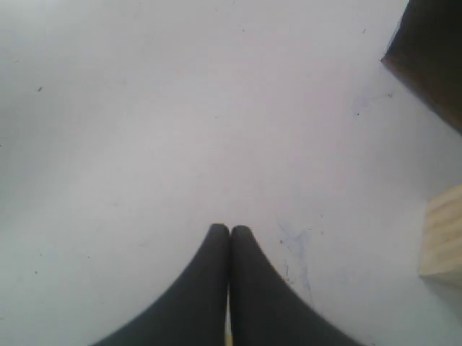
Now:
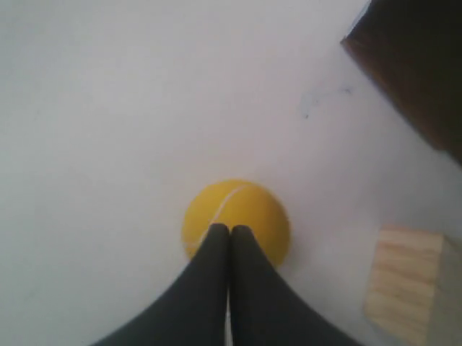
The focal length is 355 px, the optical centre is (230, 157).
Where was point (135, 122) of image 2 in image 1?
[225, 115]
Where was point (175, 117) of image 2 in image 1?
[254, 112]
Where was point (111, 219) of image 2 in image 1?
[206, 182]
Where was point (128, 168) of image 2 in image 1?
[219, 146]
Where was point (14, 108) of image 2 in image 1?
[142, 105]
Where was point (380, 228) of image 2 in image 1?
[427, 198]
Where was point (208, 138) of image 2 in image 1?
[280, 127]
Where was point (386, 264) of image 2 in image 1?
[435, 224]
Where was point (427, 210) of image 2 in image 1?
out of view
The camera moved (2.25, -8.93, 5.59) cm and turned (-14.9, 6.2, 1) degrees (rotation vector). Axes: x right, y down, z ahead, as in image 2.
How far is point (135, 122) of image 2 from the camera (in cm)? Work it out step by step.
Same point in image 1: (225, 115)
Lens distortion: small
Corrected for the turn = (225, 115) rotated by (14.9, -6.2, -1) degrees = (183, 16)
Parallax in y = 16 - 122 = -106 px
Pixels from centre = 16 - 157 = -141 px
Depth = (focal length * move down - pixels from centre * move ahead) / parallax = (355 * (-8.93) - (-141) * 5.59) / (-106) = (-3170.15 - (-788.19)) / (-106) = -2381.96 / (-106) = 22.5 cm
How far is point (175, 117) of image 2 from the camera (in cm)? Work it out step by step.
Same point in image 1: (254, 112)
Lens distortion: small
Corrected for the turn = (254, 112) rotated by (14.9, -6.2, -1) degrees = (214, 13)
Parallax in y = 13 - 117 = -104 px
Pixels from centre = 13 - 157 = -144 px
Depth = (focal length * move down - pixels from centre * move ahead) / parallax = (355 * (-8.93) - (-144) * 5.59) / (-104) = (-3170.15 - (-804.96)) / (-104) = -2365.19 / (-104) = 22.7 cm
